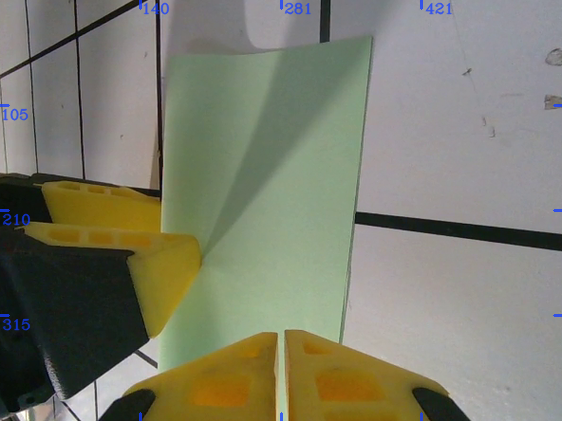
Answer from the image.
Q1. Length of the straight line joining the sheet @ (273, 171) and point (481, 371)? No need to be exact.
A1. about 9cm

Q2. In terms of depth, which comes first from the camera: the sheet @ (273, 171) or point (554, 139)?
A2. point (554, 139)

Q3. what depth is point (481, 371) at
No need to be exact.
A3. about 10cm

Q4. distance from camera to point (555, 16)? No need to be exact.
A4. about 8cm

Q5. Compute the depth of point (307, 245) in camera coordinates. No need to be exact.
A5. about 13cm

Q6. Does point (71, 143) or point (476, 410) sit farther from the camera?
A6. point (71, 143)

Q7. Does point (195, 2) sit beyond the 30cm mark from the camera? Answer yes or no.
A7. no

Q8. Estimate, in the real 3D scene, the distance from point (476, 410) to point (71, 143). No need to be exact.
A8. about 28cm

